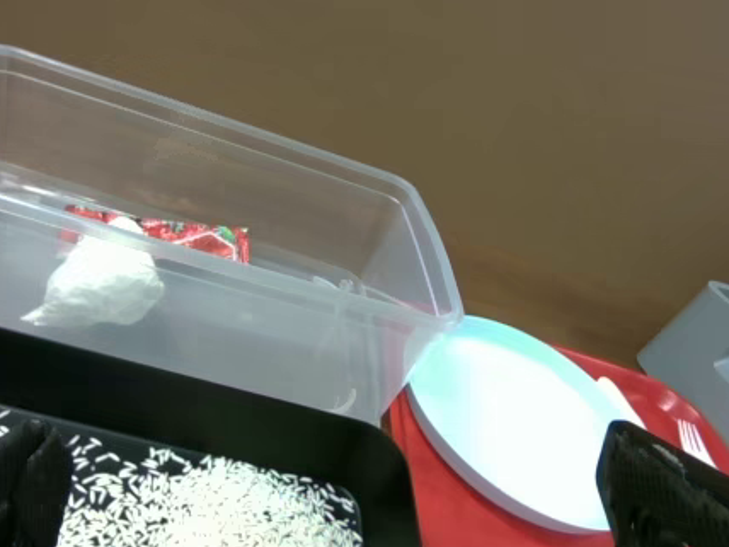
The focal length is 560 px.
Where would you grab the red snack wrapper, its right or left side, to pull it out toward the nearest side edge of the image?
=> Left
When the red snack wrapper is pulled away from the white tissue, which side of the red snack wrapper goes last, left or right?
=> Left
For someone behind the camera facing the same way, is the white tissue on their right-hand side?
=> No
